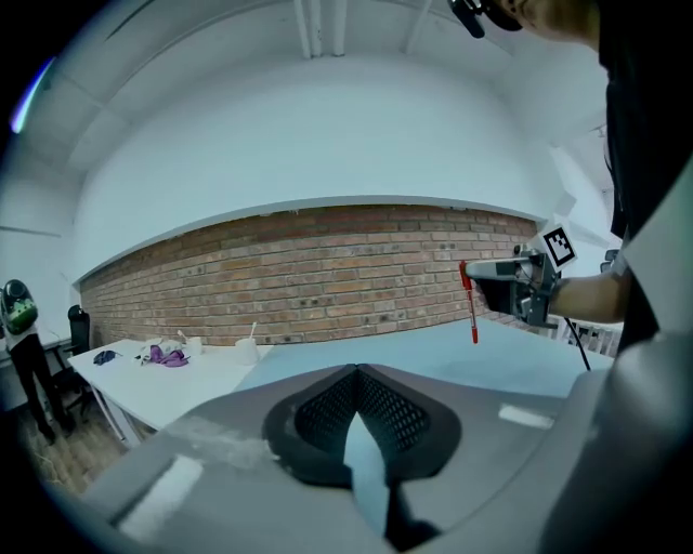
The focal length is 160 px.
Need the closer of the spot at column 308, row 298 and the spot at column 457, row 342 to the camera.
[A] the spot at column 308, row 298
[B] the spot at column 457, row 342
B
Need the closer of the spot at column 476, row 305 and the spot at column 227, row 228 to the camera.
[A] the spot at column 476, row 305
[B] the spot at column 227, row 228
B
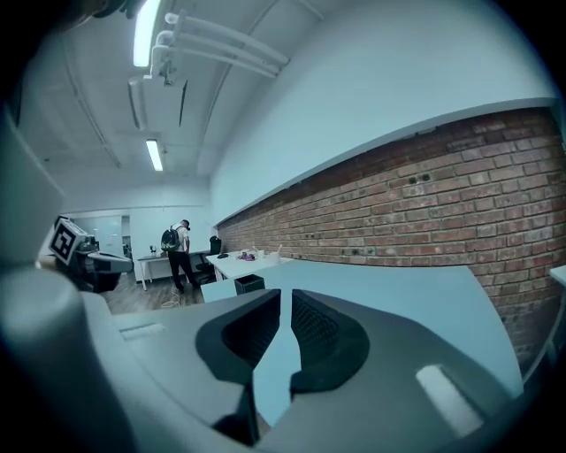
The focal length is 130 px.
Need the closer of the spot at column 195, row 209 and the spot at column 254, row 259 to the camera.
[A] the spot at column 195, row 209
[B] the spot at column 254, row 259
B
Need the closer of the spot at column 172, row 198 and the spot at column 274, row 210 to the camera.
[A] the spot at column 274, row 210
[B] the spot at column 172, row 198
A
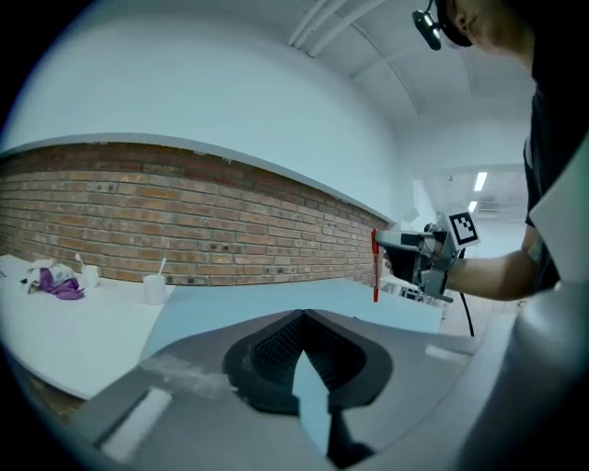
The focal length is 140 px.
Need the closer of the spot at column 256, row 286 and the spot at column 328, row 248 to the camera.
[A] the spot at column 328, row 248
[B] the spot at column 256, row 286
B
Need the closer of the spot at column 256, row 293 and the spot at column 389, row 162 to the camera.
[A] the spot at column 256, row 293
[B] the spot at column 389, row 162
A
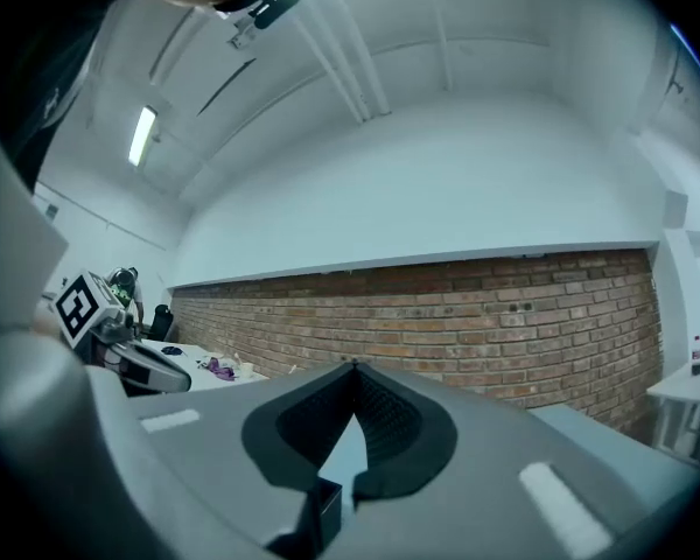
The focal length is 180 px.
Need the closer of the spot at column 321, row 293 and the spot at column 295, row 158 to the camera.
[A] the spot at column 295, row 158
[B] the spot at column 321, row 293
B
Need the closer of the spot at column 426, row 154 and the spot at column 508, row 251 to the camera.
[A] the spot at column 426, row 154
[B] the spot at column 508, row 251
B
